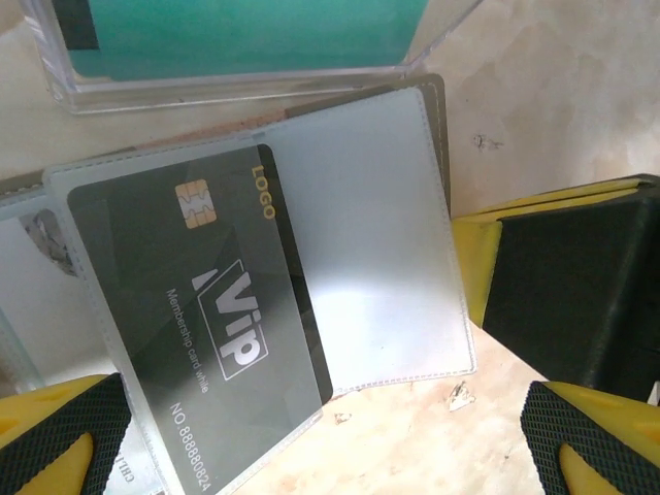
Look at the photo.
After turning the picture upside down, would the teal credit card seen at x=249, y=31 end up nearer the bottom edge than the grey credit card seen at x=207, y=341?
Yes.

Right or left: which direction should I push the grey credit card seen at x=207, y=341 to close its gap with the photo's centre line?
Right.

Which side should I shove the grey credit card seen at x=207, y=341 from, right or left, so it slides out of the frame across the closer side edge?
Right.

